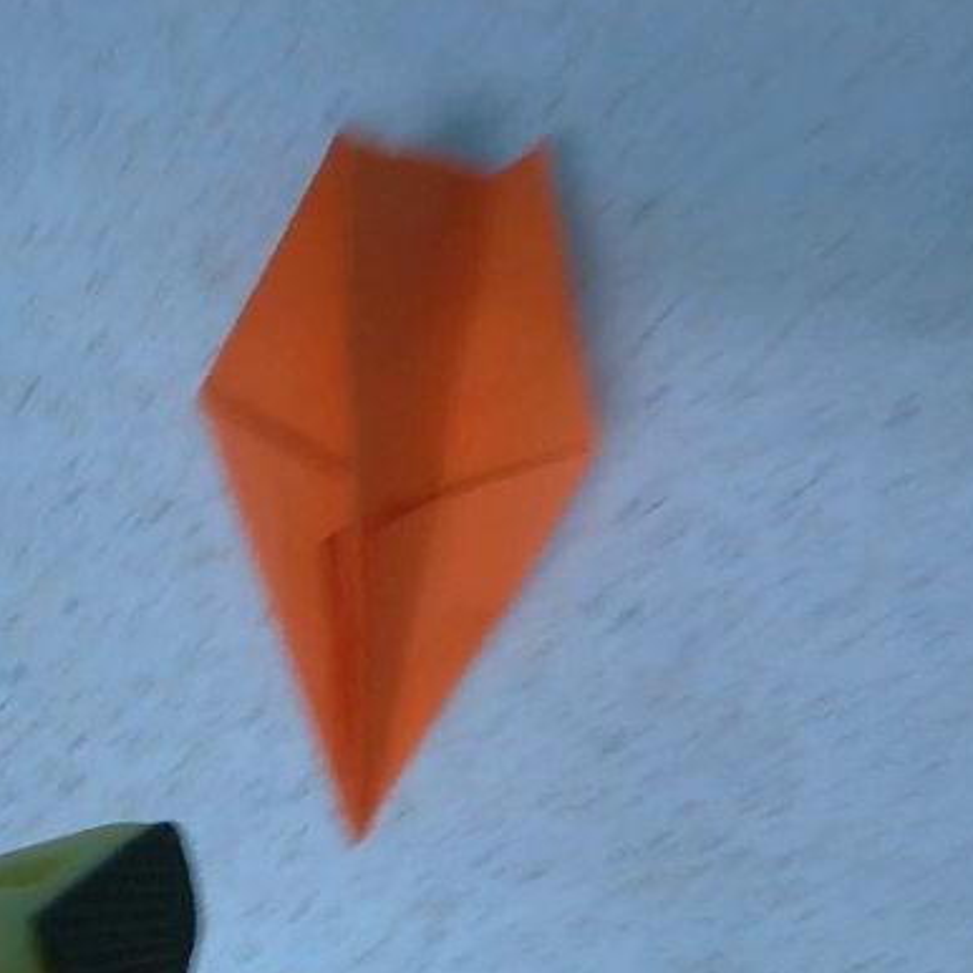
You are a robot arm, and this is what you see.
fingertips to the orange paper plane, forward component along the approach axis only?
roughly 19.1 centimeters
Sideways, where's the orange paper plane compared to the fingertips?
6.0 centimeters to the left
